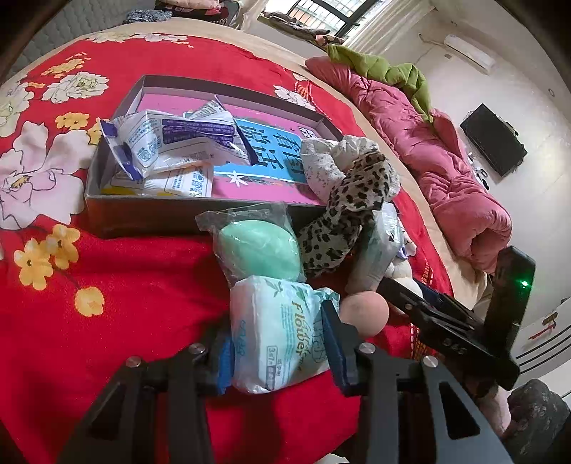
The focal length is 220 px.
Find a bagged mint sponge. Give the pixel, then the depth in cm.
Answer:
[258,250], 11.3 cm

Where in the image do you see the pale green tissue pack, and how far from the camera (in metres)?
(276, 327), 0.092 metres

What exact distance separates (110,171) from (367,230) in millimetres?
186

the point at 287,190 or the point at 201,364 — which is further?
the point at 287,190

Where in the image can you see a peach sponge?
(363, 312)

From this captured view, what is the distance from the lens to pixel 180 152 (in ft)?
0.409

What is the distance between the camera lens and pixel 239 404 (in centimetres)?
10.0

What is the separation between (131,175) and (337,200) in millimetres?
120

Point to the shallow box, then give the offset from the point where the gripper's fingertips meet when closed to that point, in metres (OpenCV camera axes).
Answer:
(150, 213), offset (-0.073, -0.055, -0.026)

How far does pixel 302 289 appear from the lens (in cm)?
10.9

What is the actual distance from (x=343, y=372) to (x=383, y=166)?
0.115m

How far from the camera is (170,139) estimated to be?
0.382 feet

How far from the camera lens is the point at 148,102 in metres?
0.180

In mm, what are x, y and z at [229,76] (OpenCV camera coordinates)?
(-102, -326, 309)

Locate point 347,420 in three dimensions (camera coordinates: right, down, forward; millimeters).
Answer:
(48, 130, 124)

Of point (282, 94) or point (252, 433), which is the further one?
point (282, 94)

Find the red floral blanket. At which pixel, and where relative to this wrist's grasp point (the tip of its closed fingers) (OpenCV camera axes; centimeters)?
(118, 285), offset (-8.9, -1.5, -3.8)

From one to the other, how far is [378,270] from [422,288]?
0.409 feet

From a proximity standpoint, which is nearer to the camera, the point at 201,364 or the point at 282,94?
the point at 201,364

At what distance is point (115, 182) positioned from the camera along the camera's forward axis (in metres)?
0.107

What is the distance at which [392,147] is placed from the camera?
732 mm

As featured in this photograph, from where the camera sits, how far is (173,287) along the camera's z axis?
11.3 centimetres
